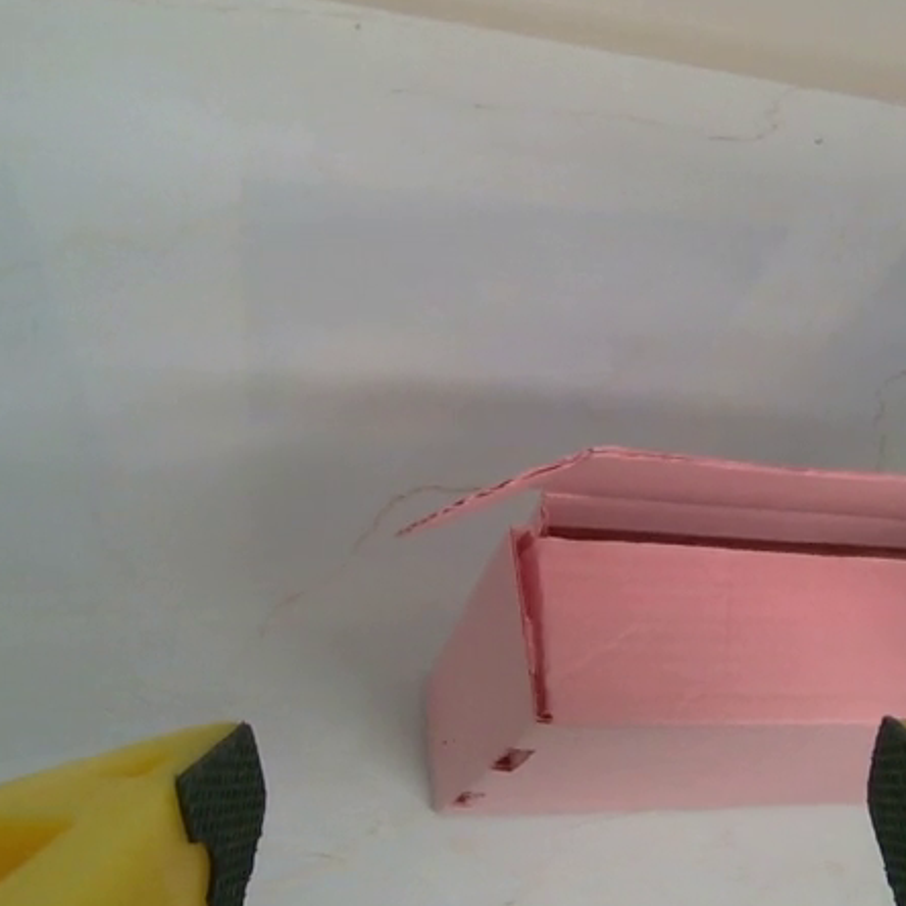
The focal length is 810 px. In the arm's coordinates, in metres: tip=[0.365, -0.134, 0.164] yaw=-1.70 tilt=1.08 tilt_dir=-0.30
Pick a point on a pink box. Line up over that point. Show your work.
Pink box: at (696, 635)
Spot straight below the gripper: (394, 901)
Offset right in the image ≈ 0.044 m
Offset up in the image ≈ 0.040 m
Image right, in the arm's axes = (cos(yaw), sin(yaw)) = (cos(-1.70), sin(-1.70)) = (-0.129, -0.992)
Image up, in the arm's axes = (-sin(yaw), cos(yaw)) = (0.992, -0.129)
Move = offset right × image right + offset up × image up = 0.044 × (-0.129, -0.992) + 0.040 × (0.992, -0.129) = (0.034, -0.049) m
Goal = tip + move = (0.365, -0.134) + (0.034, -0.049) = (0.399, -0.183) m
Length of the move = √(0.034² + (-0.049)²) = 0.060 m
Lined up before moving (within 0.02 m)? 0.060 ≥ 0.02, so no
